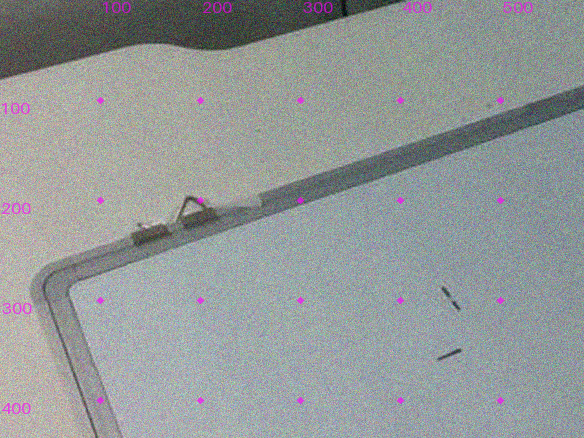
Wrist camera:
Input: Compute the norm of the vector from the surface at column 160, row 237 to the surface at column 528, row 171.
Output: The distance of the surface at column 160, row 237 from the surface at column 528, row 171 is about 198 mm.
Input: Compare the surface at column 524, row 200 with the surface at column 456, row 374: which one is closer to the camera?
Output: Of the surface at column 456, row 374 and the surface at column 524, row 200, the one nearer the lens is the surface at column 456, row 374.
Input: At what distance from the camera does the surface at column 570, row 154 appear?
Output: The camera depth at the surface at column 570, row 154 is 604 mm.
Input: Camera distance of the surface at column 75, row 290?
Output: The surface at column 75, row 290 has a depth from the camera of 563 mm.
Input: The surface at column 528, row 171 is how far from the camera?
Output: Measured from the camera, the surface at column 528, row 171 is 597 mm away.
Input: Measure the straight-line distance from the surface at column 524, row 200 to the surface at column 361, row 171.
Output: The straight-line distance between the surface at column 524, row 200 and the surface at column 361, row 171 is 90 mm.
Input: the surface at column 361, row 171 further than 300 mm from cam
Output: yep
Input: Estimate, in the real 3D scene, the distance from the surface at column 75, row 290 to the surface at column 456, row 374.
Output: The distance separating the surface at column 75, row 290 and the surface at column 456, row 374 is roughly 194 mm.
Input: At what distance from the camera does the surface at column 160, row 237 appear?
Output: In this image, the depth of the surface at column 160, row 237 is roughly 586 mm.
